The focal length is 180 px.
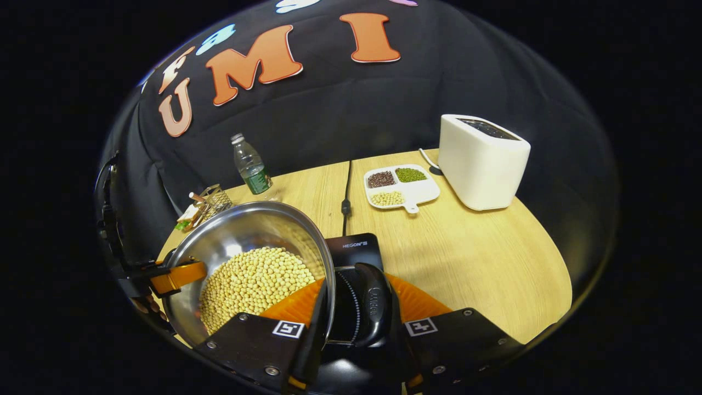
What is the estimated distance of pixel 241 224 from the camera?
0.21 m

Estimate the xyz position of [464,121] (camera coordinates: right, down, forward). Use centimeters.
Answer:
(23.9, -19.1, 28.0)

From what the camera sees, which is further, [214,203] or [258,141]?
[258,141]

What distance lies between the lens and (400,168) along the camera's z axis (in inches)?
17.72

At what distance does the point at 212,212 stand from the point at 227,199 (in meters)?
0.08

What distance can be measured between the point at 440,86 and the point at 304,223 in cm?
59.0

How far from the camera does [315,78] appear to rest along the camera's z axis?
14.94 inches

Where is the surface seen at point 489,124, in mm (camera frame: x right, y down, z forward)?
(299, -187, 255)

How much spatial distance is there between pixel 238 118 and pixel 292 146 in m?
0.24

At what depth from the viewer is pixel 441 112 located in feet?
1.51

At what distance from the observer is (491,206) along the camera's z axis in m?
0.26

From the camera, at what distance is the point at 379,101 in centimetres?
44.4

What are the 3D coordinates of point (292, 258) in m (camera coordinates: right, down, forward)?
(-0.072, 0.079, 0.195)

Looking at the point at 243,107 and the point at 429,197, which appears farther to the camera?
the point at 243,107

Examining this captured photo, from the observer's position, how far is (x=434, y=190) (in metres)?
0.35

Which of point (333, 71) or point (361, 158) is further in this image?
point (361, 158)

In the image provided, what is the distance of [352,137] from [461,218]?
42.1 cm

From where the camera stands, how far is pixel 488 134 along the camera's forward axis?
214 millimetres

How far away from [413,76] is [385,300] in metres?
0.59

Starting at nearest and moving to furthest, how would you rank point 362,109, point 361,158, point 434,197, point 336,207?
point 434,197
point 336,207
point 362,109
point 361,158

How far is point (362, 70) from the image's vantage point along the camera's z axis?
36.5 cm

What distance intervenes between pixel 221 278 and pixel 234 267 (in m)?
0.03

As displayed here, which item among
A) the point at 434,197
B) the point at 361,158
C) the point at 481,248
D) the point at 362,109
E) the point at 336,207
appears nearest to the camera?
the point at 481,248
